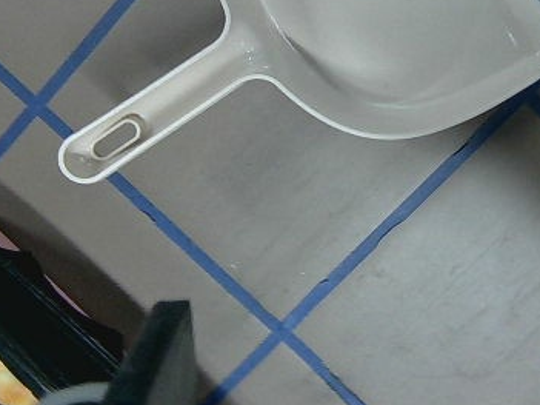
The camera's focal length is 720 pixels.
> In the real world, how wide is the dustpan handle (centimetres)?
3
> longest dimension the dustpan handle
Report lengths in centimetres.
13
